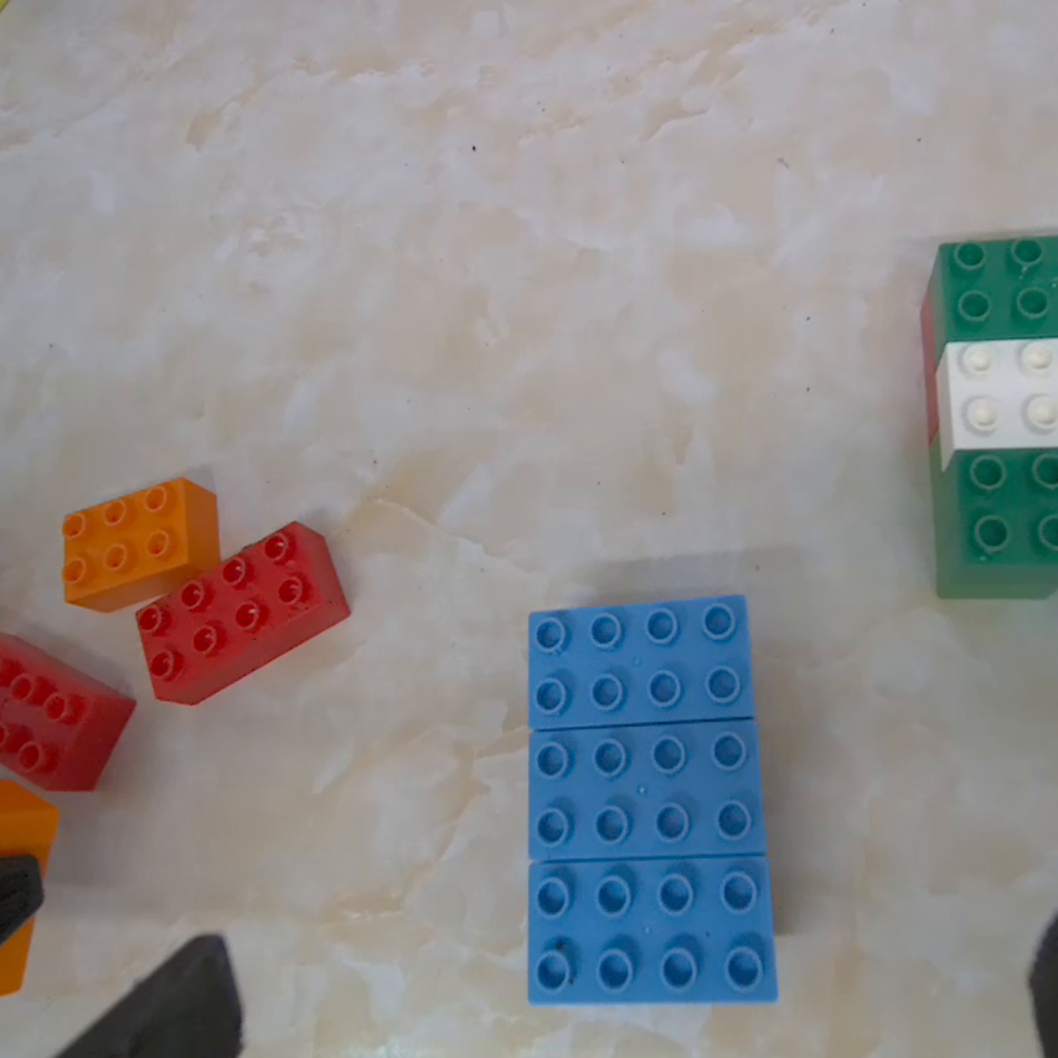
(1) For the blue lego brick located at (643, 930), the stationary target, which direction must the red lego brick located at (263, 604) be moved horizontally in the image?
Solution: right
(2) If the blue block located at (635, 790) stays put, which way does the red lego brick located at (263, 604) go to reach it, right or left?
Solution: right
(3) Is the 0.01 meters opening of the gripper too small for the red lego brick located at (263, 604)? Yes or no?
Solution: Yes
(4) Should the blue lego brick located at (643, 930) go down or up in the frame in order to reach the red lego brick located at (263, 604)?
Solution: up
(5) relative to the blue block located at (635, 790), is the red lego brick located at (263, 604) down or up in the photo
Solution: up
